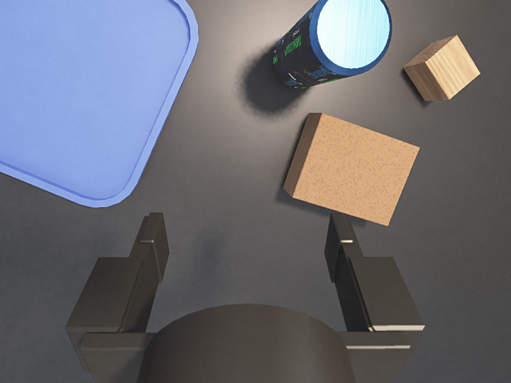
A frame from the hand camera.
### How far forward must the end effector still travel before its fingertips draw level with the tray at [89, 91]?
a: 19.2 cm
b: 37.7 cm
a: 19.2 cm

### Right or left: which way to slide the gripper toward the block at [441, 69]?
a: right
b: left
a: right

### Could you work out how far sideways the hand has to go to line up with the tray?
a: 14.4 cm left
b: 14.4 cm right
a: 14.4 cm left

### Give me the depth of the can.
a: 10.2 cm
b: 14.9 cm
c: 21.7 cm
c: 21.7 cm

